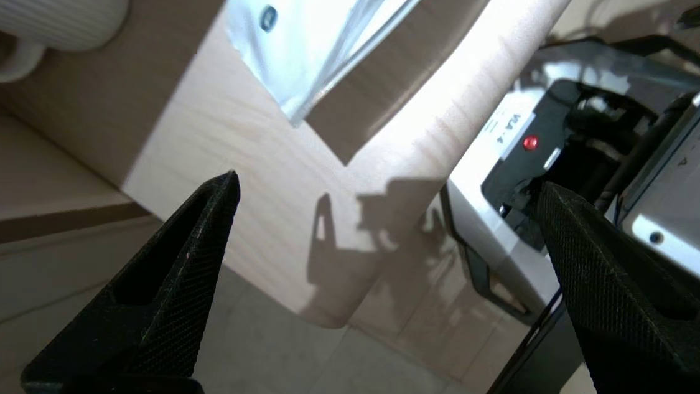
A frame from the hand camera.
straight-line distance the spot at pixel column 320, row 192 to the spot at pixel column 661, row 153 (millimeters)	328
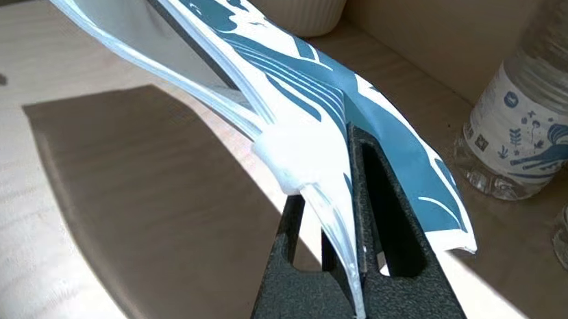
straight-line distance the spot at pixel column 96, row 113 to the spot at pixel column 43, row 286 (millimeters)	123
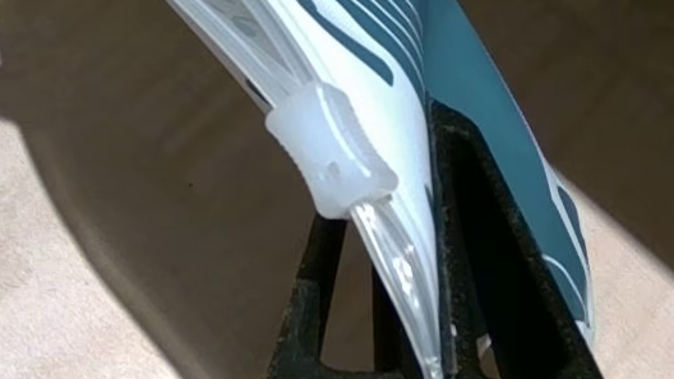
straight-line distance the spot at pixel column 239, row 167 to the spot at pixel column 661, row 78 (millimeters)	138
